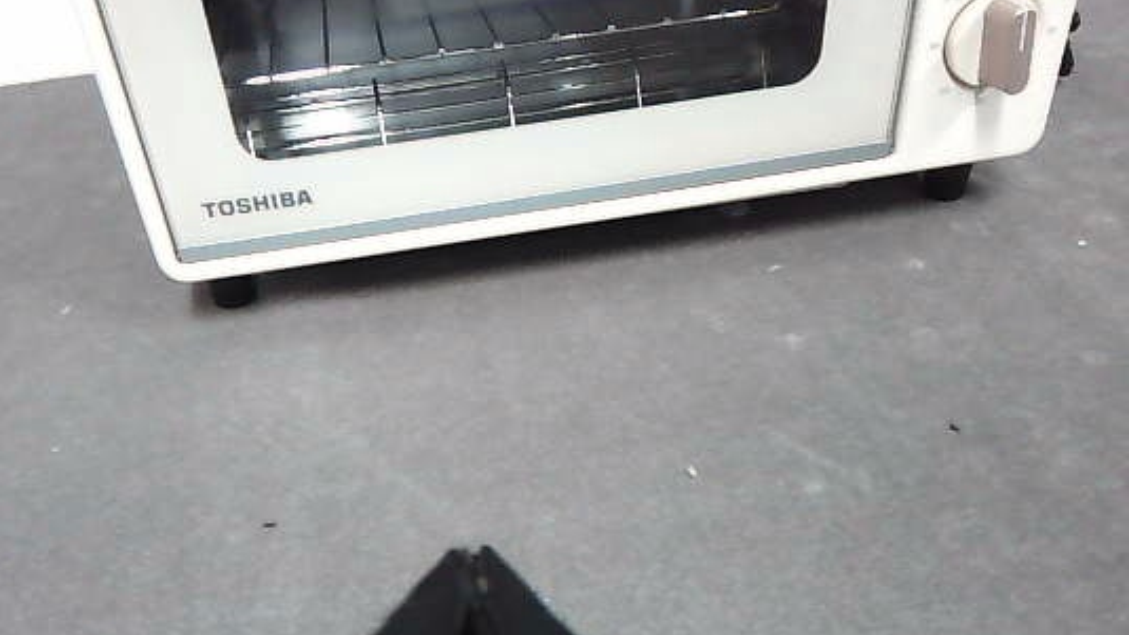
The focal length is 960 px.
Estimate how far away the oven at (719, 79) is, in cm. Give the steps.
Real size ≈ 36.1 cm
Endpoints: (100, 79), (1056, 79)
Size in pixels = 1056 - 100 = 956 px
Distance = focal length * real size / size in pixels = 960 * 36.1 / 956 = 36.3 cm
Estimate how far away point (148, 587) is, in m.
0.282
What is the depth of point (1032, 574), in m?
0.255
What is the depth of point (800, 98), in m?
0.374
